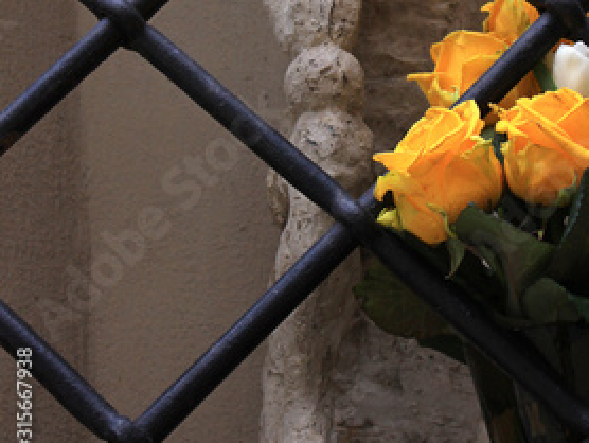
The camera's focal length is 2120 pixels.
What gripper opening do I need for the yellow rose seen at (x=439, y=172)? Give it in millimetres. 54
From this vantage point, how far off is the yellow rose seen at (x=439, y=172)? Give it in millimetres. 828
